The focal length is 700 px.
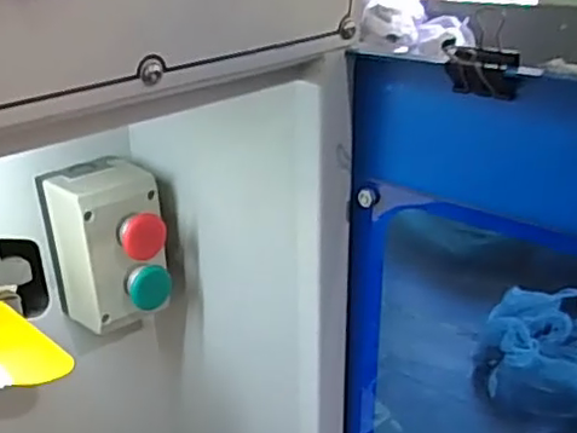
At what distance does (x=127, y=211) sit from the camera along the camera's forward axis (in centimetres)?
54.9

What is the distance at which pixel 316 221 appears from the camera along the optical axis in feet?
1.452

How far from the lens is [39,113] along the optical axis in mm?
295

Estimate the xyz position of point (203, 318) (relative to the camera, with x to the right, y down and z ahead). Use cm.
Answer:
(-7.6, 9.3, 61.6)

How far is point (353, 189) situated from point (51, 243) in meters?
0.269

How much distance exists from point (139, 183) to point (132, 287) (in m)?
0.083

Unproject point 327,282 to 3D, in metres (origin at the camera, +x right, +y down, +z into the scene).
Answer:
(0.024, 0.045, 0.459)

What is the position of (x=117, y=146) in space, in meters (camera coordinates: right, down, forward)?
(-0.150, -0.058, 0.618)

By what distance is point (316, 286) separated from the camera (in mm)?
457

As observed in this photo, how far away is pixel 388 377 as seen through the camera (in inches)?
88.46

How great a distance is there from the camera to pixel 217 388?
0.638m

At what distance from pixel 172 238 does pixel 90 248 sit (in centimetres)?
9.0

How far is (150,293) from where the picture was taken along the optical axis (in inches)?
22.23

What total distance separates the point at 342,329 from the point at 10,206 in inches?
10.93

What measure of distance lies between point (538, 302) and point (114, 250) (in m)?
2.193

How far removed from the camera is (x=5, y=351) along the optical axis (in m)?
0.489

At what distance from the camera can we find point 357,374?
497mm
